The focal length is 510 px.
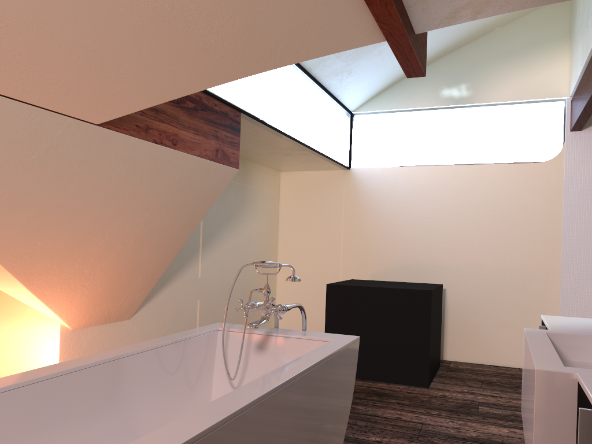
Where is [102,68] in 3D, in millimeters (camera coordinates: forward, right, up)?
(1781, -673, 605)

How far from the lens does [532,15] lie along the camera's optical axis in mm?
4873

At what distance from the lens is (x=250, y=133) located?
12.5 ft

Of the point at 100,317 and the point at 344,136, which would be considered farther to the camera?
the point at 344,136

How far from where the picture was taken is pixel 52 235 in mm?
2309

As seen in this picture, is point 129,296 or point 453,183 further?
point 453,183

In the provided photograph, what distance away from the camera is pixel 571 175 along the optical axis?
183 inches

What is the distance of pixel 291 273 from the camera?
18.6 ft

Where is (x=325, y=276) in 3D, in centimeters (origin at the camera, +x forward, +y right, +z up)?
(551, 32, -37)

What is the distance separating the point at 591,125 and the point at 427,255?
1.86m

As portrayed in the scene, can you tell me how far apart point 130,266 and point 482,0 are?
232 centimetres

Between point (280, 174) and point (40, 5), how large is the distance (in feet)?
14.2

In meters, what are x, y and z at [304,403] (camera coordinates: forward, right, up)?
(1.85, 0.03, -0.58)

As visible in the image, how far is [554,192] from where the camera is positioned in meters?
4.70

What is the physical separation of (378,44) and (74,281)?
10.4 feet

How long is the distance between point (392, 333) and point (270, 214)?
79.6 inches

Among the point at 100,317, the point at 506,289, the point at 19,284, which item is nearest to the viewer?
the point at 19,284

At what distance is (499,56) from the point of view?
495cm

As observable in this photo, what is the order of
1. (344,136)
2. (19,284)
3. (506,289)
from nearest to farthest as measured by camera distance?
(19,284)
(506,289)
(344,136)

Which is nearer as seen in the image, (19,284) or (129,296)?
(19,284)

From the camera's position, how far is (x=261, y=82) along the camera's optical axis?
3.55 meters

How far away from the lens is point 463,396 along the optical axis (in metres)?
3.84

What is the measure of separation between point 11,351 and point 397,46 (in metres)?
2.78
